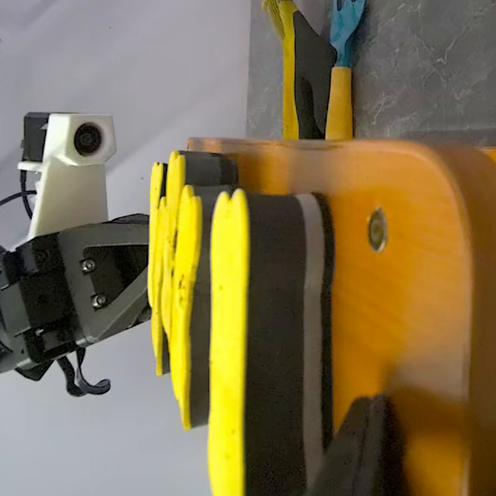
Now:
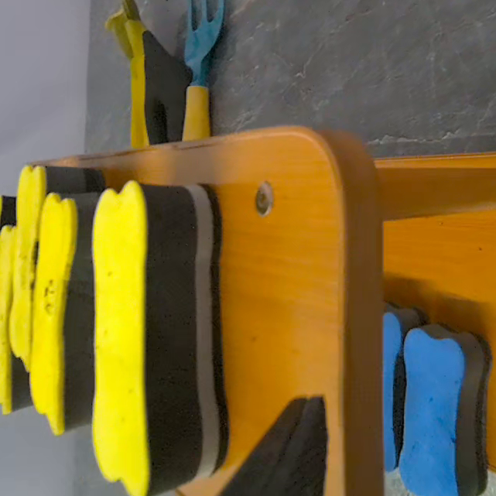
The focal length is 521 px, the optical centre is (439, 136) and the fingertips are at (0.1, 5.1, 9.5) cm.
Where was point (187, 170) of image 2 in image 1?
[305, 177]
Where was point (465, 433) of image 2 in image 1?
out of view
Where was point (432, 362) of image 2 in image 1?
out of view
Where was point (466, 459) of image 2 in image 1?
out of view
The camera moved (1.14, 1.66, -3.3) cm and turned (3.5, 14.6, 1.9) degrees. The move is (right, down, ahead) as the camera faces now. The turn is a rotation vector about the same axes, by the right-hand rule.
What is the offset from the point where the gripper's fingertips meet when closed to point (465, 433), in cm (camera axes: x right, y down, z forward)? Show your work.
In image 1: out of view, so can't triangulate
Depth ≈ 23.0 cm
Right of the camera ≈ 1.1 cm
Down from the camera ≈ 12.3 cm
From the fingertips = (right, down, depth) - fingertips = (1.1, 12.3, 23.0) - (0.1, 5.1, 9.5) = (1.0, 7.2, 13.5) cm
Would the fingertips close on that exact spot? no
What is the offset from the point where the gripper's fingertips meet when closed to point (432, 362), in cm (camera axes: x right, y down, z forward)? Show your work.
In image 1: out of view, so can't triangulate
Depth ≈ 23.7 cm
Right of the camera ≈ -0.3 cm
Down from the camera ≈ 9.6 cm
From the fingertips = (right, down, depth) - fingertips = (-0.3, 9.6, 23.7) - (0.1, 5.1, 9.5) = (-0.4, 4.5, 14.2) cm
Would the fingertips close on that exact spot? no
